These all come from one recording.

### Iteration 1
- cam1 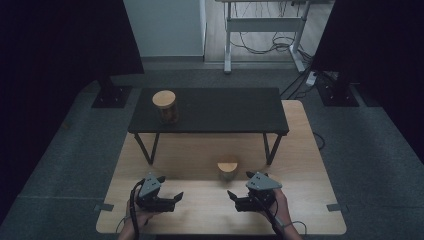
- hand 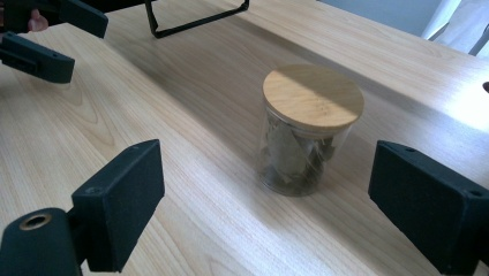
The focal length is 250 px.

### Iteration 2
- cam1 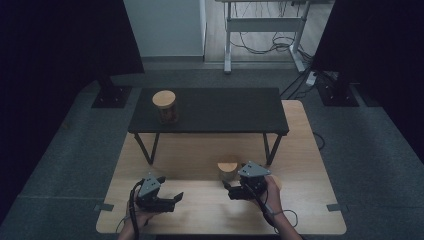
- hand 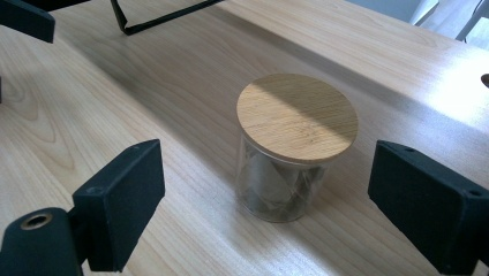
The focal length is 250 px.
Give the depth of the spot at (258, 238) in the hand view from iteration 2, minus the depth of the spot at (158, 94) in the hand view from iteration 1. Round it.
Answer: -4 in

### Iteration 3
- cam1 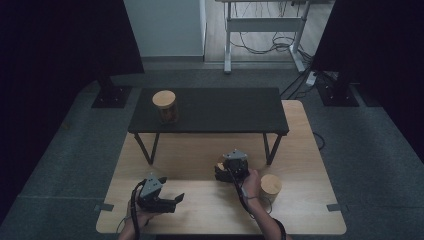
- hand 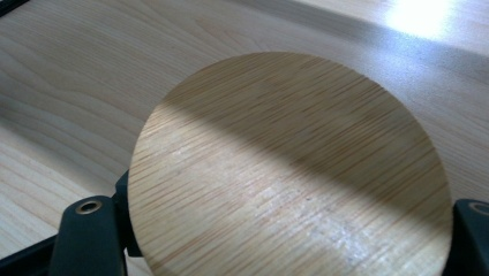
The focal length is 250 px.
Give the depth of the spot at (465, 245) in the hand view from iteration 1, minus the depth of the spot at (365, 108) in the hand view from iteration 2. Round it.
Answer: -8 in
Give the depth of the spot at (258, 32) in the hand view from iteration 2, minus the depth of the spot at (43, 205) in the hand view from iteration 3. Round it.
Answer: 9 in
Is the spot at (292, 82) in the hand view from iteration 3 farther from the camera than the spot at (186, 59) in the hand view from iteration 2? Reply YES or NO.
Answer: NO
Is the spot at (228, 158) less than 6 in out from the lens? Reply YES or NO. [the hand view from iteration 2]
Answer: NO
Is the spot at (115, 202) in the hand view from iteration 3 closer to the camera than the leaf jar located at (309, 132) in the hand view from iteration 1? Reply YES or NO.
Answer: YES
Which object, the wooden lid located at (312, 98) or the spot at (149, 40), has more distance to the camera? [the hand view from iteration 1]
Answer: the spot at (149, 40)
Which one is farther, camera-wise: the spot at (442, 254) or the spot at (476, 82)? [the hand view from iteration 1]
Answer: the spot at (476, 82)
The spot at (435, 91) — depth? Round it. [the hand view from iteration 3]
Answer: around 7 in
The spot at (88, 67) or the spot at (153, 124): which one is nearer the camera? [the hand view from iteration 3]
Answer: the spot at (153, 124)
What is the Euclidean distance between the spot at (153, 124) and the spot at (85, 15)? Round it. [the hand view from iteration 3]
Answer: around 9 in
